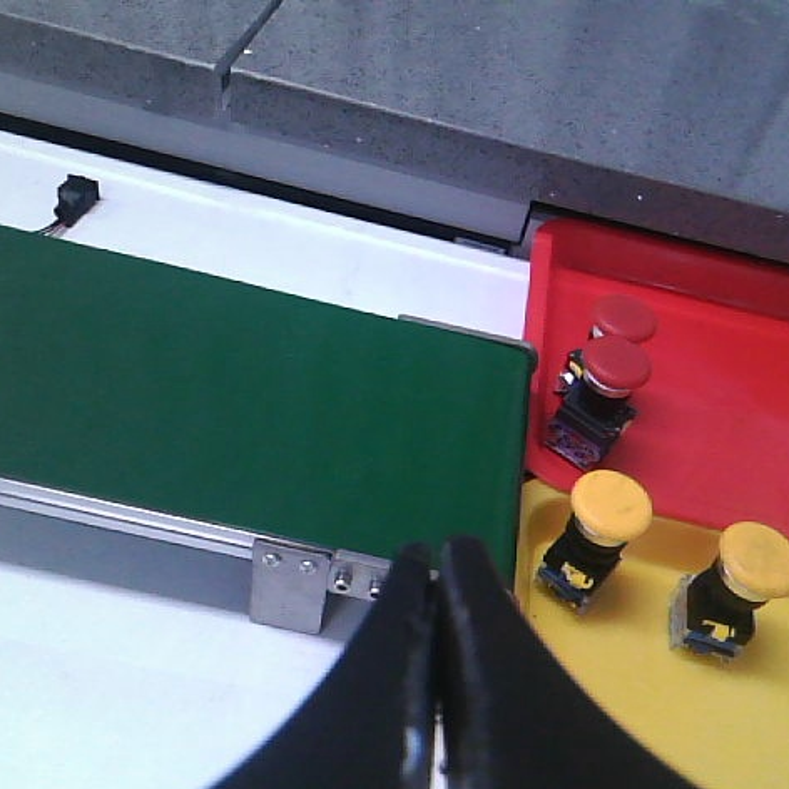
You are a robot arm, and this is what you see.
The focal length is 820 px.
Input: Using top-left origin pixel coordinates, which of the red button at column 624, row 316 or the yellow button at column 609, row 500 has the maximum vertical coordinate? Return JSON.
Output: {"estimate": "the yellow button"}
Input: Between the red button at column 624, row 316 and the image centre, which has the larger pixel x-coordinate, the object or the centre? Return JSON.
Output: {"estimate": "the object"}
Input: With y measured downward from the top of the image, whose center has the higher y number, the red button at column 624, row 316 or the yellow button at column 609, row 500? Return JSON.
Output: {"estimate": "the yellow button"}
